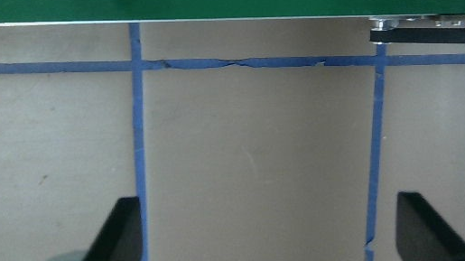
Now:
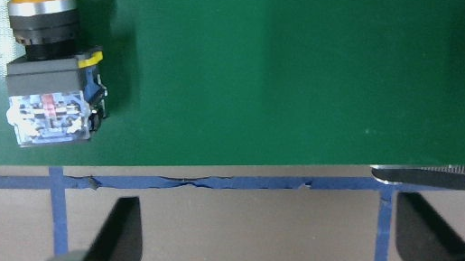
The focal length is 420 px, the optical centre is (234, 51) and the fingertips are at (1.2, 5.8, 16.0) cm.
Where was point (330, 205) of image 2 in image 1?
[339, 78]
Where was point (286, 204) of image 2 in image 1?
[307, 78]
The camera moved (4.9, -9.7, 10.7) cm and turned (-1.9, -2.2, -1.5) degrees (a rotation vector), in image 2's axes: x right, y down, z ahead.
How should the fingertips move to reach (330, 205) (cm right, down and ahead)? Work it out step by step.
In image 1: (339, 78)
Lens distortion: small
With the camera's turn undone = (339, 78) rotated by (1.9, 2.2, 1.5) degrees = (356, 67)
Shift in y = 67 - 205 = -138 px
Pixels from centre = 67 - 51 = 16 px
Depth = (focal length * move down - pixels from centre * move ahead) / shift = (420 * (-9.7) - 16 * 10.7) / (-138) = (-4074 - 171.2) / (-138) = -4245.2 / (-138) = 30.8 cm
Right of the camera = (x - centre x) * depth / focal length = (330 - 234) * 30.8 / 420 = 7.0 cm
Down from the camera = (y - centre y) * depth / focal length = (205 - 51) * 30.8 / 420 = 11.3 cm
From the fingertips = (right, down, depth) - fingertips = (7.0, 11.3, 30.8) - (1.2, 5.8, 16.0) = (5.8, 5.5, 14.8) cm
Is that point where the fingertips would close? no
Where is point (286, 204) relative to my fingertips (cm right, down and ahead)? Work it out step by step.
In image 1: (307, 78)
Lens distortion: small
With the camera's turn undone = (307, 78) rotated by (1.9, 2.2, 1.5) degrees = (323, 66)
Shift in y = 66 - 204 = -138 px
Pixels from centre = 66 - 51 = 15 px
Depth = (focal length * move down - pixels from centre * move ahead) / shift = (420 * (-9.7) - 15 * 10.7) / (-138) = (-4074 - 160.5) / (-138) = -4234.5 / (-138) = 30.7 cm
Right of the camera = (x - centre x) * depth / focal length = (286 - 234) * 30.7 / 420 = 3.8 cm
Down from the camera = (y - centre y) * depth / focal length = (204 - 51) * 30.7 / 420 = 11.2 cm
From the fingertips = (right, down, depth) - fingertips = (3.8, 11.2, 30.7) - (1.2, 5.8, 16.0) = (2.6, 5.4, 14.7) cm
Is that point where the fingertips would close? no
